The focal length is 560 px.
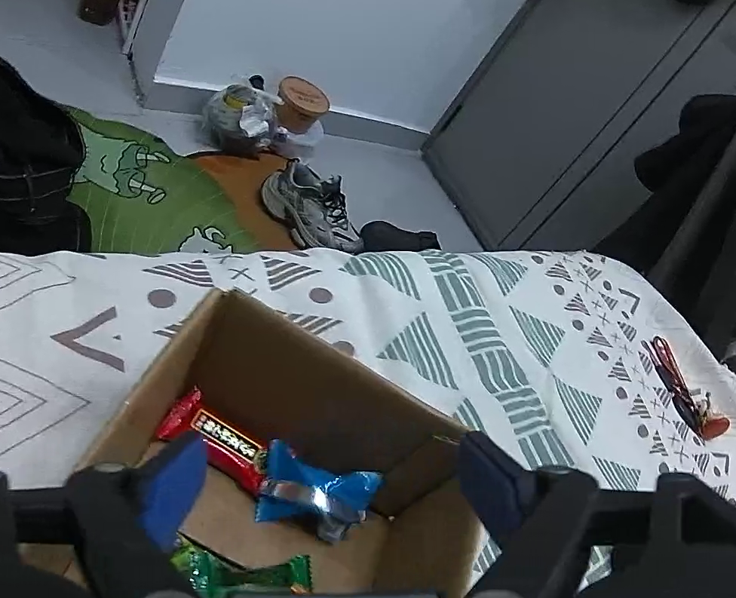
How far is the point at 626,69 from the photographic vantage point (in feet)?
4.140

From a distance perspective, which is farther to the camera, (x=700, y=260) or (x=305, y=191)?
(x=305, y=191)

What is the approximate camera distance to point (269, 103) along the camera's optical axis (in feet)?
4.160

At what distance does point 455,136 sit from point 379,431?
1587 millimetres

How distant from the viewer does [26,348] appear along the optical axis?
26.8 centimetres

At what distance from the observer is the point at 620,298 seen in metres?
0.702

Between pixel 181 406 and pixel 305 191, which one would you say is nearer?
pixel 181 406

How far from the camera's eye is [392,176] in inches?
64.43

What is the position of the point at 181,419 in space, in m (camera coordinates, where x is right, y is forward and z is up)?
(-0.099, 0.284, -0.064)

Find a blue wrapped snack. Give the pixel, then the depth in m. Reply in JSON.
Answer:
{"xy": [317, 488], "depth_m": 0.278}

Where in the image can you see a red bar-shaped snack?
(212, 435)

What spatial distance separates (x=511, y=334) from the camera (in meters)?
0.520

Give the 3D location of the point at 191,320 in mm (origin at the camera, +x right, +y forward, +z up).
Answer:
(-76, 234, -9)

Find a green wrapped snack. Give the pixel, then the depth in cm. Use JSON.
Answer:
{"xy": [238, 575], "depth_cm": 23.6}

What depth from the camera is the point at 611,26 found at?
127.9cm

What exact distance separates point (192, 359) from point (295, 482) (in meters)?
0.083

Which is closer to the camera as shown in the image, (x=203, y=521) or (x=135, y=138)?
(x=203, y=521)

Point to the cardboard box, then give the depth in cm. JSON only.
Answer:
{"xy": [419, 409], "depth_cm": 26.5}

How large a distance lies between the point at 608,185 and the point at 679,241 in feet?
1.868

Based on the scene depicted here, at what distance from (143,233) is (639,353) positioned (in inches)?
33.46

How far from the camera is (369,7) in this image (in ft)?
4.257
